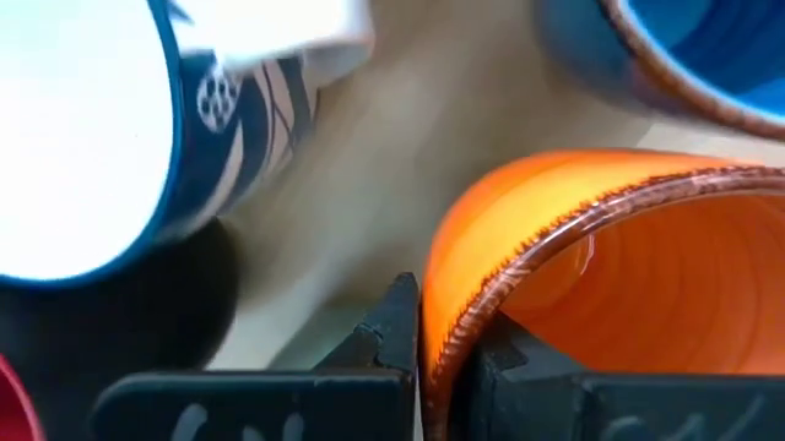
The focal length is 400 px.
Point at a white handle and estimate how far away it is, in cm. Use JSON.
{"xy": [254, 31], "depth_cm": 7.0}
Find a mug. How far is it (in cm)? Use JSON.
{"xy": [162, 87], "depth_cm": 6.6}
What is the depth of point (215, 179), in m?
0.08
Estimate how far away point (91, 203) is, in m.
0.08
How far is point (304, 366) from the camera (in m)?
0.21
